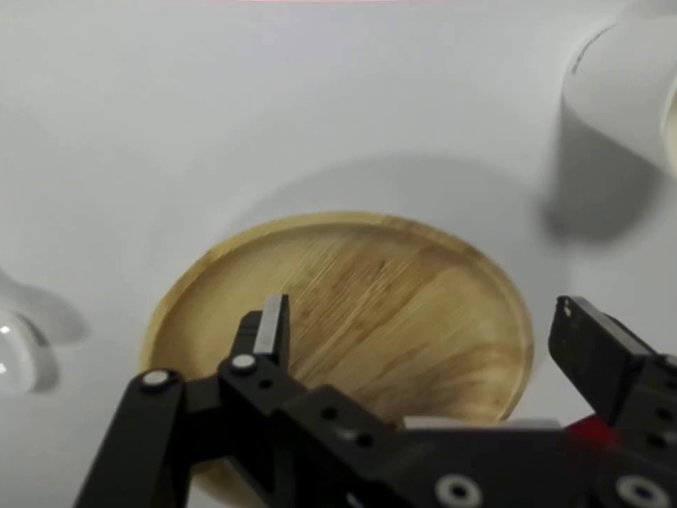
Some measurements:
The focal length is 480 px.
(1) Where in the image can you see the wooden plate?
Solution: column 400, row 303
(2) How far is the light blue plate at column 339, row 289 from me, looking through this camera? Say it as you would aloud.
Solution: Not visible
